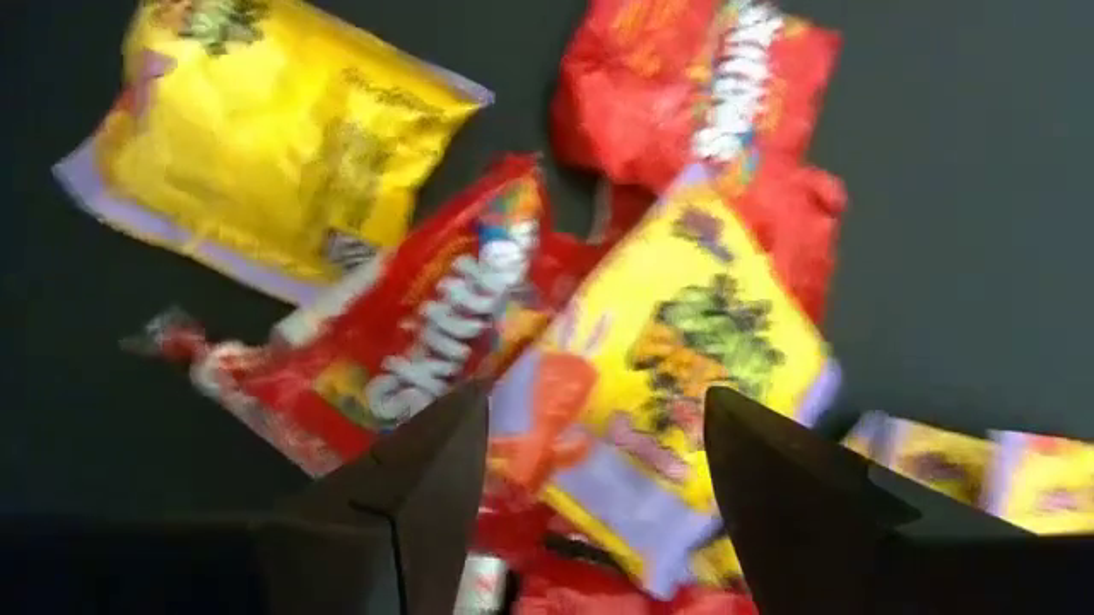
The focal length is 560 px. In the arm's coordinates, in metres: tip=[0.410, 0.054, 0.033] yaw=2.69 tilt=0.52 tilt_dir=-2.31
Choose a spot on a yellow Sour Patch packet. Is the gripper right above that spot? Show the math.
Yellow Sour Patch packet: at (681, 322)
Spot straight below the gripper: (593, 401)
Gap right in the image ≈ 0.020 m
Gap up in the image ≈ 0.018 m
Image right, in the arm's axes = (cos(yaw), sin(yaw)) = (cos(2.69), sin(2.69)) = (-0.900, 0.436)
Image up, in the arm's axes = (-sin(yaw), cos(yaw)) = (-0.436, -0.900)
Move = gap right × image right + gap up × image up = 0.020 × (-0.900, 0.436) + 0.018 × (-0.436, -0.900) = (-0.026, -0.007) m
Goal = tip + move = (0.410, 0.054) + (-0.026, -0.007) = (0.384, 0.047) m
Distance to move = √((-0.026)² + (-0.007)²) = 0.027 m
Lined up (within 0.02 m)? 0.027 ≥ 0.02, so no
